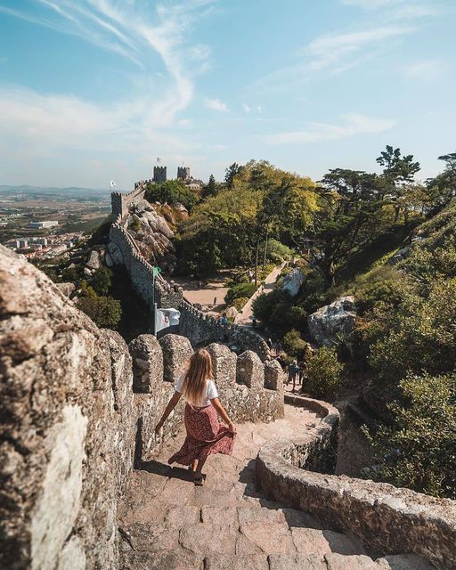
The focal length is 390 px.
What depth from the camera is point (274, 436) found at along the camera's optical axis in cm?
702

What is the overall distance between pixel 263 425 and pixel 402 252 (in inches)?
733

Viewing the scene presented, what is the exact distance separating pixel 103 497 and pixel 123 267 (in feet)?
112

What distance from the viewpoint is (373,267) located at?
1025 inches

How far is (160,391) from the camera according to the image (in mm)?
5227

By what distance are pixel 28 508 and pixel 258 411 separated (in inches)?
274

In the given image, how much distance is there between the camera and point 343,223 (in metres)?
24.2

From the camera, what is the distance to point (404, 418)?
6.07 m

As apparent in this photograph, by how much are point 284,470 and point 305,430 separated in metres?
3.47

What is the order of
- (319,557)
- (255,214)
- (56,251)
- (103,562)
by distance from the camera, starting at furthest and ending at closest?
1. (56,251)
2. (255,214)
3. (319,557)
4. (103,562)

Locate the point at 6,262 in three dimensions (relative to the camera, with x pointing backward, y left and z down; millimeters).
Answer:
(-1685, 959, -98)

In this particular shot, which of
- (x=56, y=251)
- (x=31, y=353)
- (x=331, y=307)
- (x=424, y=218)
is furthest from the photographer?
(x=56, y=251)

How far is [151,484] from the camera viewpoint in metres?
4.23

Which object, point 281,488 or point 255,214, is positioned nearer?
point 281,488

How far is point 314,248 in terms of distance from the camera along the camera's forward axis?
2728 cm

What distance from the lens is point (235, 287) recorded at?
32.0 meters

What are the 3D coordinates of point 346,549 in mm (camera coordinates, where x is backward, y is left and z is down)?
(-3584, -1096, 2434)

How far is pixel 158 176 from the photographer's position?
62594 mm

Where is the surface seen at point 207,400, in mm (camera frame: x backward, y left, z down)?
(-4414, 227, 1309)

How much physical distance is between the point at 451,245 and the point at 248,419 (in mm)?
12920

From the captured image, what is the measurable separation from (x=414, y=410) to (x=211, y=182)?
4813 cm

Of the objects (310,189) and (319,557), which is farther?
(310,189)
